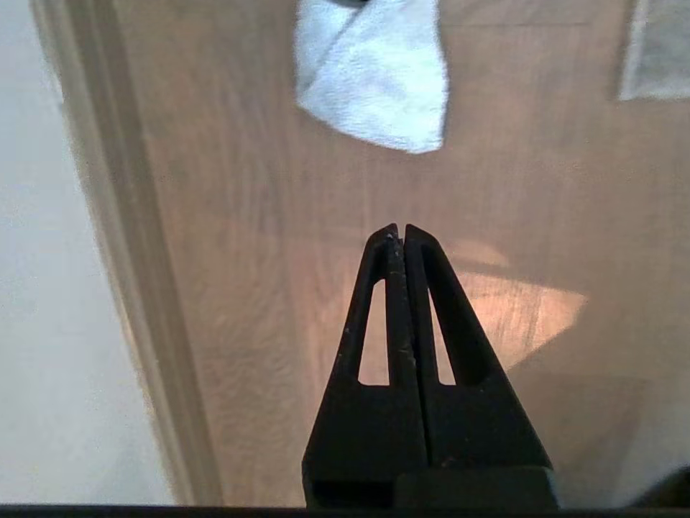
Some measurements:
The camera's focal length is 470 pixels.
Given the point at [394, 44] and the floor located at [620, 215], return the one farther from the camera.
It would be the floor located at [620, 215].
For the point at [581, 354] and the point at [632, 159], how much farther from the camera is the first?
Close to 9.0 cm.
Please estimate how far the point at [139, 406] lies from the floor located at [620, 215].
roughly 48.5 cm
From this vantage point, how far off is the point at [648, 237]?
It's about 40.6 cm away.
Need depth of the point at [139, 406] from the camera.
Approximately 46.9 cm.
